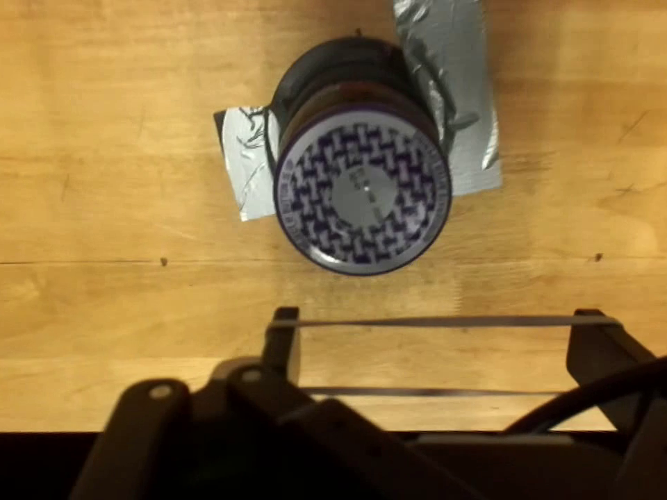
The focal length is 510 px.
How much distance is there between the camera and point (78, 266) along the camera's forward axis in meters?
0.348

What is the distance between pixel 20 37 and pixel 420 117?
9.73 inches

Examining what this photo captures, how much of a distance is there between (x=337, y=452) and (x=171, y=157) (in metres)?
0.269

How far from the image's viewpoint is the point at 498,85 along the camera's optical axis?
294 millimetres

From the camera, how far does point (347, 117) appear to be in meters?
0.171

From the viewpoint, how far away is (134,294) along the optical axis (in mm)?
355

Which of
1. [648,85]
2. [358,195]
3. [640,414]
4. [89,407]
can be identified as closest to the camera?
[640,414]

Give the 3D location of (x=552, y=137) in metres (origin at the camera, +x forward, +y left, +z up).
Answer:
(0.304, -0.131, 0.068)

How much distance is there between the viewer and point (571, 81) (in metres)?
0.292

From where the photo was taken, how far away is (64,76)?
0.300 m

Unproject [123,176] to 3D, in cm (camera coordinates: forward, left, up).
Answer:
(32.3, 13.2, 4.6)

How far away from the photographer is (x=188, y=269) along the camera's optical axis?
346 millimetres

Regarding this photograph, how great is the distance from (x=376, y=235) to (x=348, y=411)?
0.318 feet

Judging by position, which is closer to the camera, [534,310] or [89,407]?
[534,310]

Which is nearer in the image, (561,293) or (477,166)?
(477,166)

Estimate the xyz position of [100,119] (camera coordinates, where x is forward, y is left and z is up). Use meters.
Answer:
(0.309, 0.140, 0.079)

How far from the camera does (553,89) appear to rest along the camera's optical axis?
294 mm

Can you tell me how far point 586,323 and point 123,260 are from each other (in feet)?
0.957

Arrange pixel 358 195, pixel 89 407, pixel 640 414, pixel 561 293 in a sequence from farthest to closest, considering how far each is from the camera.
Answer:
1. pixel 89 407
2. pixel 561 293
3. pixel 358 195
4. pixel 640 414

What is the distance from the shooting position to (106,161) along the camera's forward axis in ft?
1.047

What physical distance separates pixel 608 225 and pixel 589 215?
15mm

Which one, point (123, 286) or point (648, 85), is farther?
point (123, 286)

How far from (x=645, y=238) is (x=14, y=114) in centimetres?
40.0
